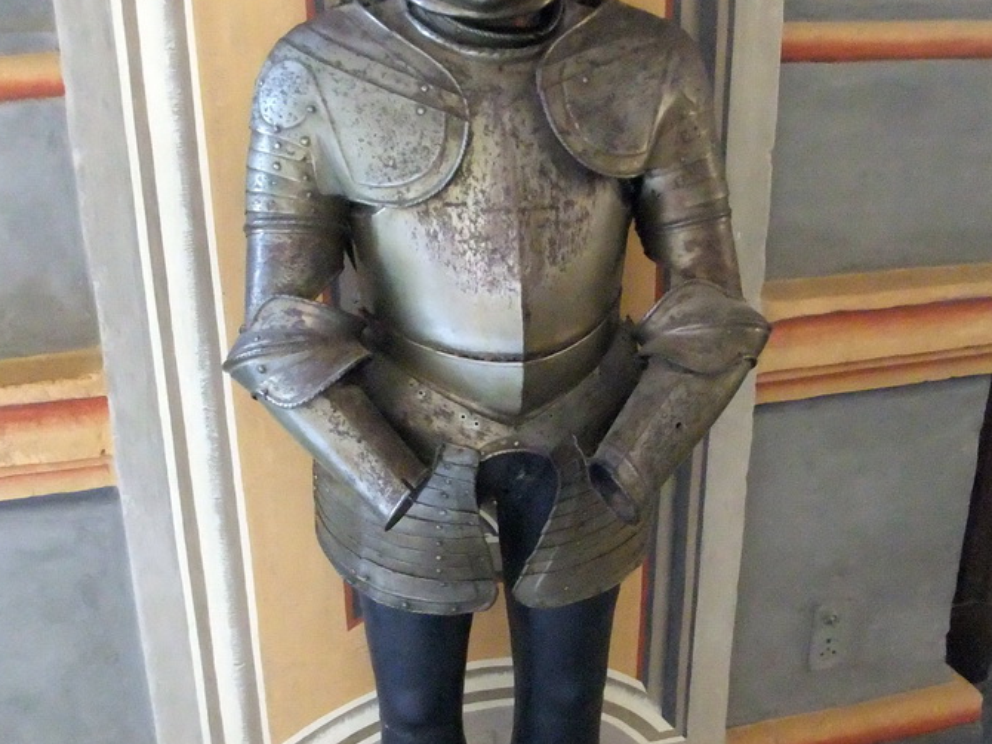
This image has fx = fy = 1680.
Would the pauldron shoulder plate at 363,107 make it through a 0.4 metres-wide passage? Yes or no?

Yes.

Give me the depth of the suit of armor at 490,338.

2.10 metres.

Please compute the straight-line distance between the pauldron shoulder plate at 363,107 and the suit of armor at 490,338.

0.32 metres.

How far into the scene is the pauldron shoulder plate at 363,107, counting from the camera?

2.03 metres.

